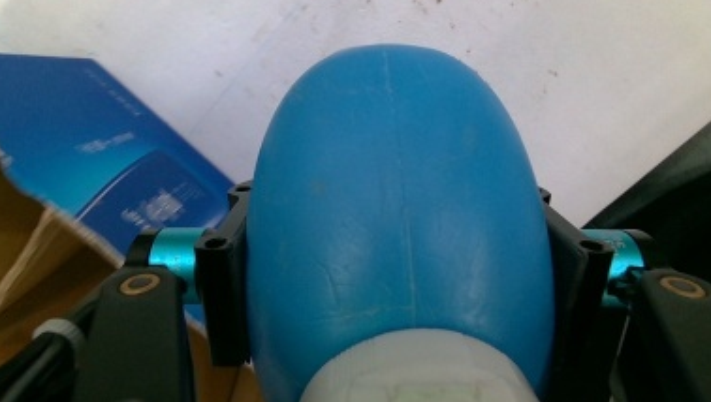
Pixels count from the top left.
The spot at pixel (183,89) is at a depth of 314 mm.
The spot at pixel (222,2) has a depth from the camera of 295 mm.
As the crow flies, the spot at pixel (232,228) to the spot at pixel (222,2) is 269 mm.
Between the spot at pixel (531,70) and the spot at pixel (232,228), the lens is nearest to the spot at pixel (232,228).
Ranking the spot at pixel (578,70) and the spot at pixel (63,64) by depth, the farther comes out as the spot at pixel (578,70).
The z-distance from the camera to the spot at pixel (405,141) is 76 mm.
